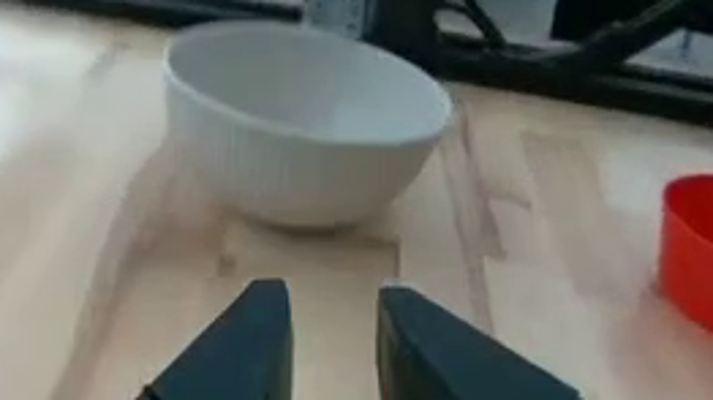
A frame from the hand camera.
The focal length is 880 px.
### Need to know the nearer one: the surface at (461, 273) or the surface at (485, 159).
When the surface at (461, 273) and the surface at (485, 159) are compared by distance to the camera, the closer is the surface at (461, 273).

### The surface at (673, 131): more than 100 centimeters from the lens or not? Yes or no?
No.

### Less than 60 centimeters from the camera: is that where the surface at (183, 333) is? Yes or no?
Yes.

### How far does the camera sit from the surface at (673, 191)?
The camera is separated from the surface at (673, 191) by 48.6 centimeters.

### is the surface at (610, 306) nearer to camera compared to the surface at (210, 341)
Yes or no?
No.

